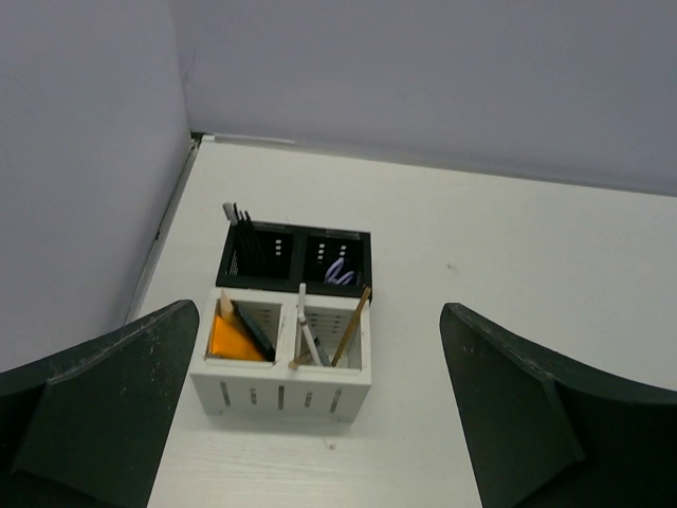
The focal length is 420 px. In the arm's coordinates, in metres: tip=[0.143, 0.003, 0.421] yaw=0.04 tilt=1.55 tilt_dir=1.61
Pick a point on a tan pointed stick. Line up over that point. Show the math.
Tan pointed stick: at (224, 306)
Where the gripper would land: (291, 493)
Gap right in the image ≈ -0.088 m
Gap up in the image ≈ 0.162 m
Image right, in the arm's axes = (cos(yaw), sin(yaw)) = (cos(0.04), sin(0.04)) = (0.999, 0.040)
Image up, in the arm's axes = (-sin(yaw), cos(yaw)) = (-0.040, 0.999)
Move = gap right * image right + gap up * image up = -0.088 * (0.999, 0.040) + 0.162 * (-0.040, 0.999) = (-0.094, 0.158) m
Goal = tip + move = (0.143, 0.003) + (-0.094, 0.158) = (0.049, 0.161) m
Distance to move = sqrt((-0.094)^2 + 0.158^2) = 0.184 m
Lined up before moving (within 0.02 m)? 0.184 >= 0.02, so no
